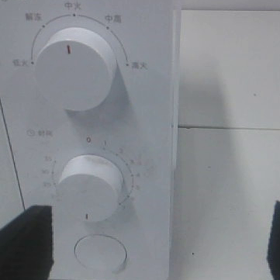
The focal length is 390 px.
Query: How deep is the round button at (100, 254) relative to the fingertips, in the gripper's pointing direction? I need it in centimeters. Number only.
Result: 11.7
Query: In the left-right direction, how far is the round button at (100, 254) from the fingers? I need it in centimeters.
Result: 3.9 to the left
Query: Using the camera on the wrist, should the hand be nudged up or down to point right at the round button at (100, 254)?
Result: down
